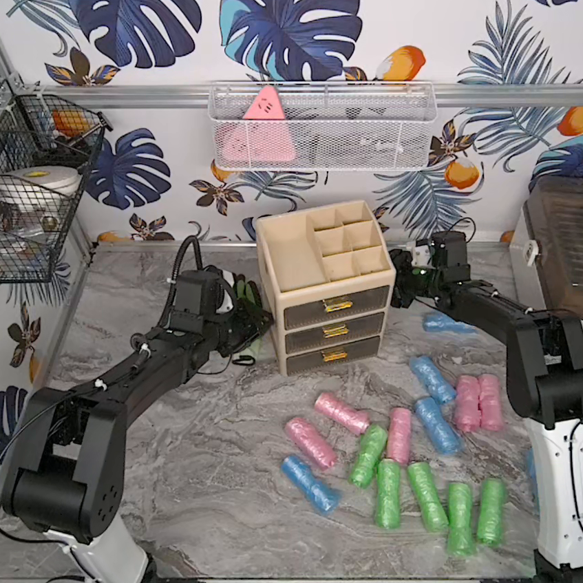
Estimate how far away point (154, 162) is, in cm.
111.3
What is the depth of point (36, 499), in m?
0.475
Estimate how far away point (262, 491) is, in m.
0.878
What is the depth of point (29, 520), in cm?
48.4
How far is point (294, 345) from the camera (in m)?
0.920
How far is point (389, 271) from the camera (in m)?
0.854
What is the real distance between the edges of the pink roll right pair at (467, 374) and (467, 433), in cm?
11.1
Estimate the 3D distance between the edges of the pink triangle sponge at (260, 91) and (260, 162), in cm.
12.1
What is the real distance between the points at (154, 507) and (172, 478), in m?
0.055
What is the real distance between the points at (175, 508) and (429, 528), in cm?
41.8
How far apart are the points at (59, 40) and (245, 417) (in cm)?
74.3
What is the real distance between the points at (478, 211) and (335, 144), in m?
0.420
